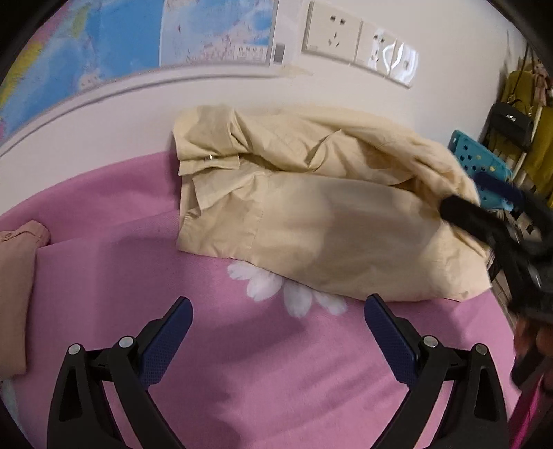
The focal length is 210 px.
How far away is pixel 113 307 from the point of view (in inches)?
5.46

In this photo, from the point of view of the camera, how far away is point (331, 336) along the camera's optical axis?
0.150 metres

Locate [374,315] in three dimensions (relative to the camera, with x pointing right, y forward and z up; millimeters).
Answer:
(47, 90, -38)

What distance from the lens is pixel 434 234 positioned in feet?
0.595

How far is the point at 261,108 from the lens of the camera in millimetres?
236

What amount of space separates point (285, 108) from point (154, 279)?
0.252 meters

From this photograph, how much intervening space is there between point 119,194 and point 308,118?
0.253 m

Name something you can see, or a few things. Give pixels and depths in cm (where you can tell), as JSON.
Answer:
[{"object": "teal perforated basket", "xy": [480, 162]}, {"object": "white wall", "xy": [138, 114], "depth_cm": 18.4}, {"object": "cream garment", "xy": [311, 211], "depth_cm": 17.8}, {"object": "pink blanket", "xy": [104, 263], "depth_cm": 16.7}, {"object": "peach garment", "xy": [17, 276]}]

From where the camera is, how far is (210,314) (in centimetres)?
15.2

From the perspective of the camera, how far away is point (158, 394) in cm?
10.1

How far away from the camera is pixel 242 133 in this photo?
178mm

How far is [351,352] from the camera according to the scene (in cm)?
14.1

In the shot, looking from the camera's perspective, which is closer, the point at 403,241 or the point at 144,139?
the point at 403,241

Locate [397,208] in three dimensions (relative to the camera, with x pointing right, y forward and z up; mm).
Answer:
(115, 178, 27)

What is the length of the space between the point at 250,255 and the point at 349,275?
8.8 centimetres

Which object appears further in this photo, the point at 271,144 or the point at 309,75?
the point at 309,75

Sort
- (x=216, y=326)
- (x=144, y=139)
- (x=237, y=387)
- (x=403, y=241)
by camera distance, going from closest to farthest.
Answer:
1. (x=237, y=387)
2. (x=216, y=326)
3. (x=403, y=241)
4. (x=144, y=139)

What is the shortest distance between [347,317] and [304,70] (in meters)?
0.294
